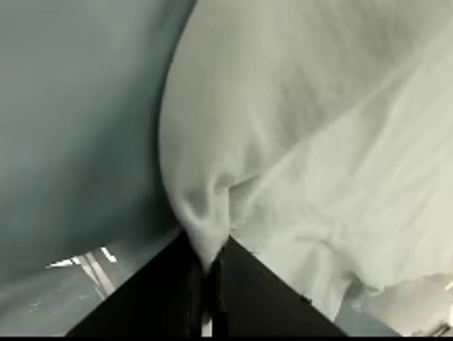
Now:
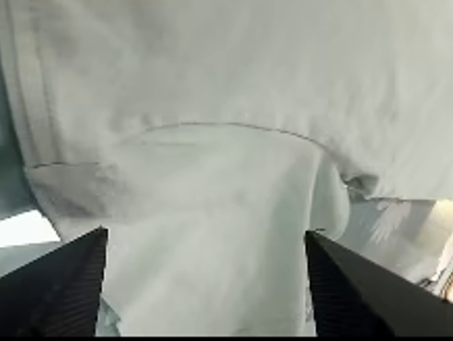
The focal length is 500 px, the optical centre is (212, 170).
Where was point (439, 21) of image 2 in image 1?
out of view
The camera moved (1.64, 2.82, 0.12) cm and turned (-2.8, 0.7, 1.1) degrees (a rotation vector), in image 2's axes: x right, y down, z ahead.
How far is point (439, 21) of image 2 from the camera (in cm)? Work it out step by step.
In image 1: out of view, so can't triangulate
Depth ≈ 34.1 cm
